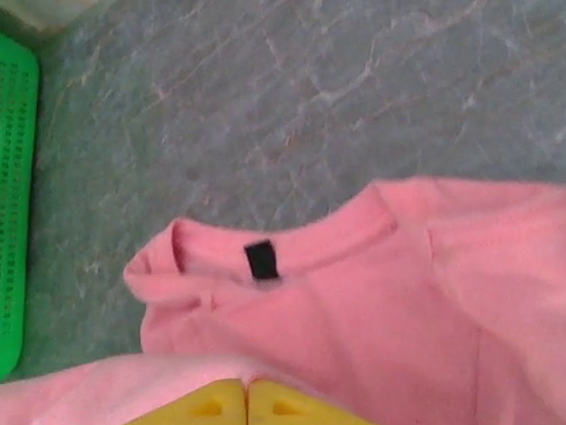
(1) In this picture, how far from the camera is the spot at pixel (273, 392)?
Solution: 0.08 m
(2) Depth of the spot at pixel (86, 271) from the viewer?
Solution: 0.40 m
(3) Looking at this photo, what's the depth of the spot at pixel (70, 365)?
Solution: 0.40 m
